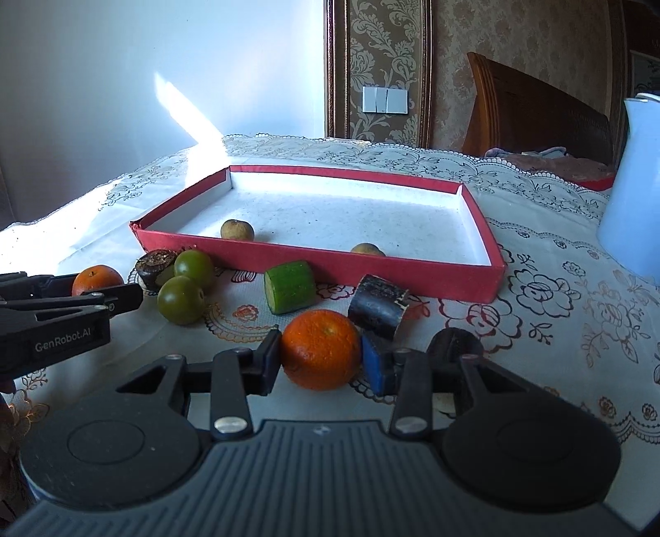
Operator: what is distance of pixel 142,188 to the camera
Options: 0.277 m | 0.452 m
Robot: 0.452 m
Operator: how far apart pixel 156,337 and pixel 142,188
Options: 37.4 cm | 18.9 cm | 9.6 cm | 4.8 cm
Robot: 37.4 cm
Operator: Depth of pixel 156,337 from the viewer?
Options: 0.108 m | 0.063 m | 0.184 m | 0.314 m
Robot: 0.184 m
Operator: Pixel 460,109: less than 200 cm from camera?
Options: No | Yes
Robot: Yes
